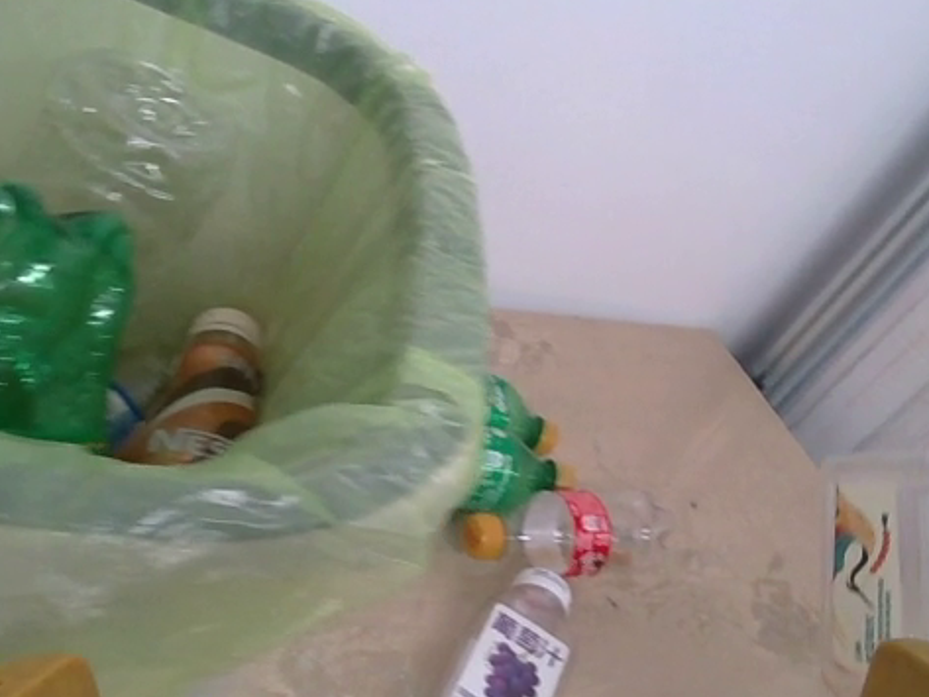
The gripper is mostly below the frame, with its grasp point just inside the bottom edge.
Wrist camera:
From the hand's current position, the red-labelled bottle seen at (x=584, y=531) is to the right.
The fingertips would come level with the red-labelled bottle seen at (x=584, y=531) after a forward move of 357 millimeters.
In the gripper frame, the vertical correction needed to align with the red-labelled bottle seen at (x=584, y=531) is 233 millimeters down.
